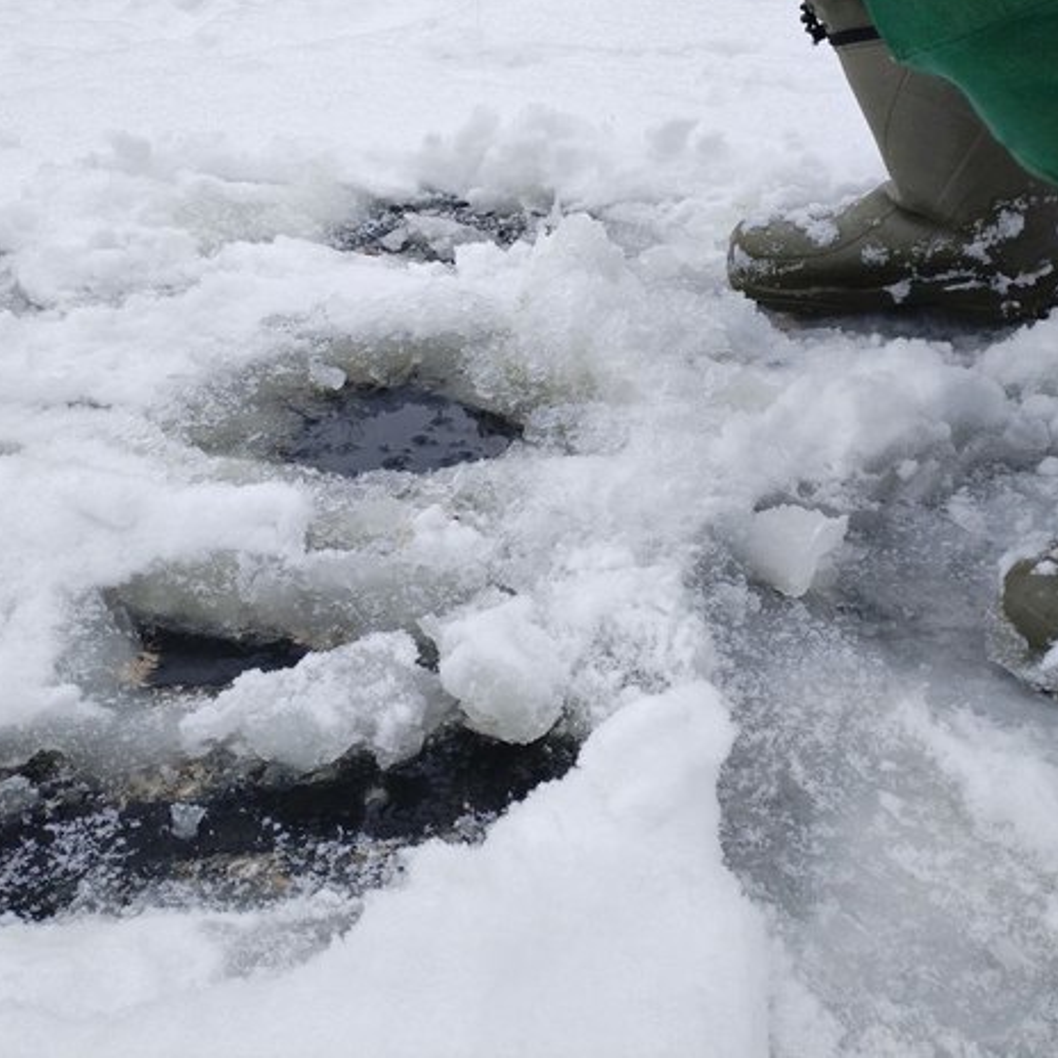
the olive green boot @ (915, 215) camera depth (inches) = 44.3
the ice chunk @ (327, 707) depth (inches) = 31.1
Euclidean the ice chunk @ (327, 707)–the boot shaft @ (922, 126) (inches) = 22.7
longest side of the ice chunk @ (327, 707) (inches) = 5.2
